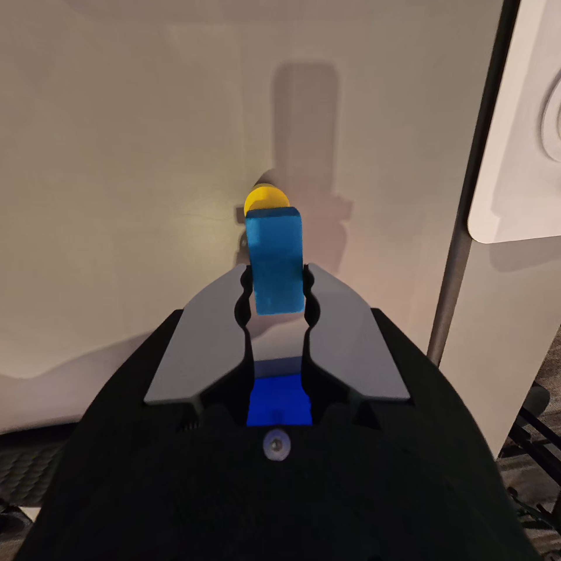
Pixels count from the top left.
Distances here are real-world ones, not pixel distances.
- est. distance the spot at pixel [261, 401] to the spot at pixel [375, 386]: 215mm.
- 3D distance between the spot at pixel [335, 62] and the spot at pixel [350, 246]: 144mm.
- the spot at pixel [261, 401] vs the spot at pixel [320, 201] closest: The spot at pixel [320, 201].
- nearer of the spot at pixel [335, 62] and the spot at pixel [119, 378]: The spot at pixel [119, 378].
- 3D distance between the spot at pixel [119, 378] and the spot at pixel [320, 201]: 195mm.
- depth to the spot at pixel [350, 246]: 234mm.
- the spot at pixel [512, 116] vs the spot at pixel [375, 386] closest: The spot at pixel [375, 386].
